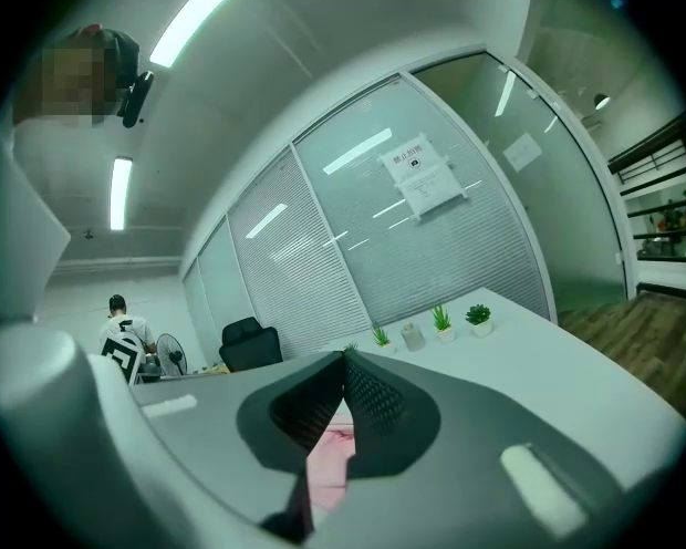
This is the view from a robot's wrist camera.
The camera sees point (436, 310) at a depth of 49.8 centimetres.
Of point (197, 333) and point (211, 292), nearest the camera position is point (211, 292).
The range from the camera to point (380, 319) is 104.3 centimetres.
